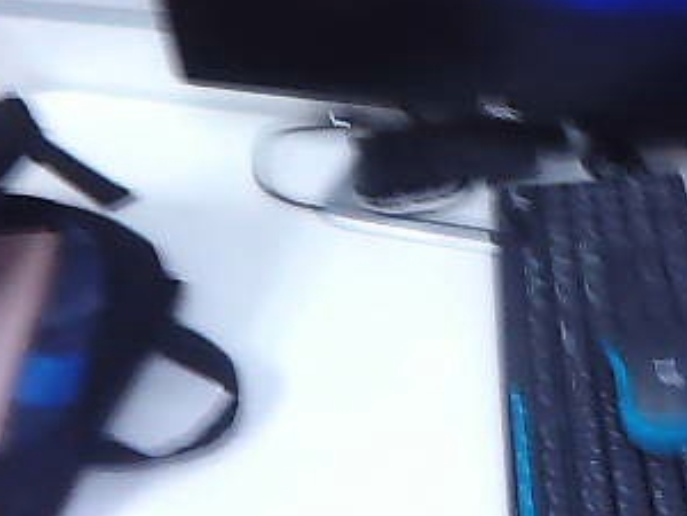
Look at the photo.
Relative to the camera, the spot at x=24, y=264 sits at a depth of 772 mm.
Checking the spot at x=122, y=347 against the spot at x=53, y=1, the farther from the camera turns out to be the spot at x=53, y=1.
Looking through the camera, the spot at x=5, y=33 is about 1038 mm away.
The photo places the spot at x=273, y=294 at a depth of 767 mm.
